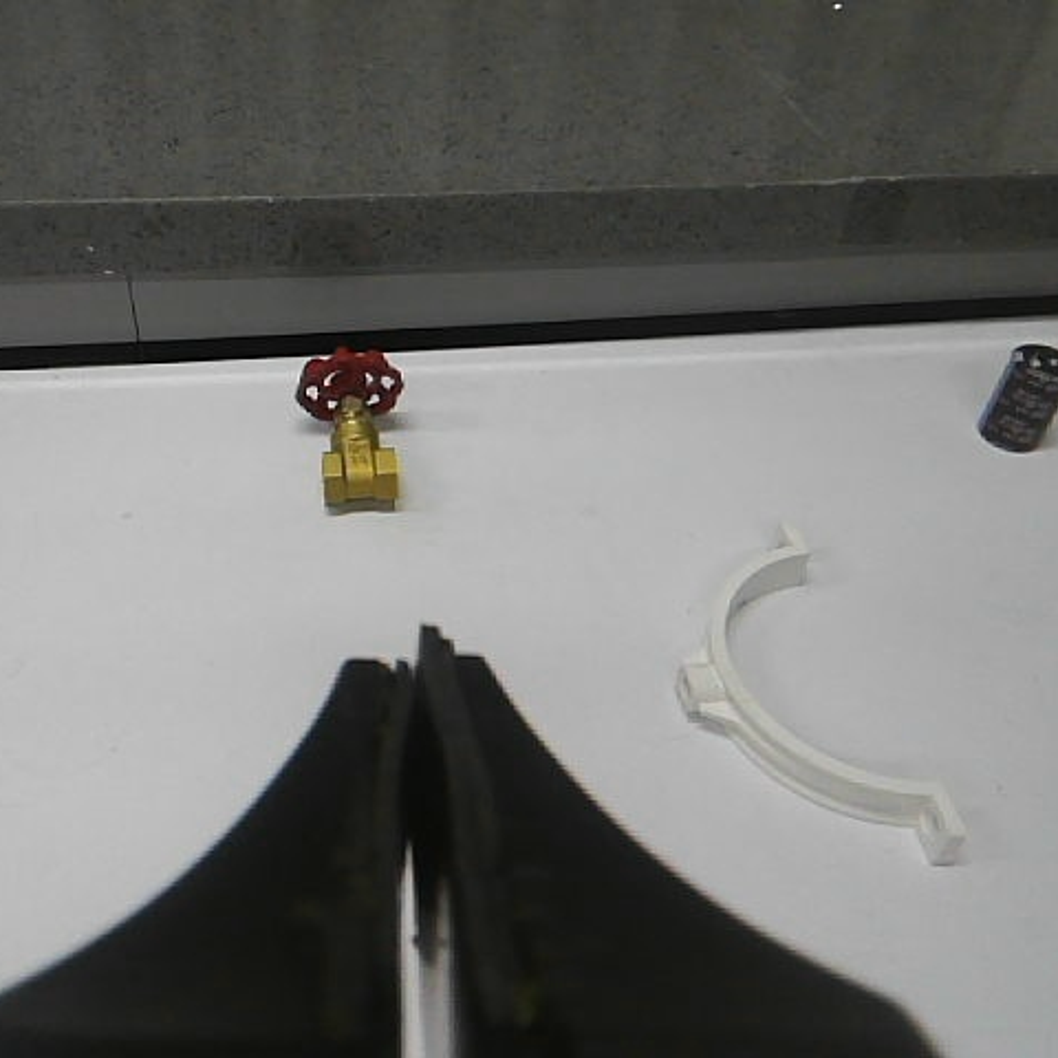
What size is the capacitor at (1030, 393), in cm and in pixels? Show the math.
True span: about 5.3 cm
Edges: (1003, 449), (1053, 348)
Span in the image = sqrt((1053 - 1003)^2 + (449 - 348)^2) = 113 px
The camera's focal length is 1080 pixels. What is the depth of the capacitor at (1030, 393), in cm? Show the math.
Distance = focal length * true span / span in the image = 1080 * 5.3 / 113 = 50.7 cm
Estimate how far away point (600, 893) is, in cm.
7.1
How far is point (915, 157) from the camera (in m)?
0.553
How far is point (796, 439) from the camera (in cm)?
54.2
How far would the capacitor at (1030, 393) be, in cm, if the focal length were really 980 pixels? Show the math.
Distance = focal length * true span / span in the image = 980 * 5.3 / 113 = 46.0 cm
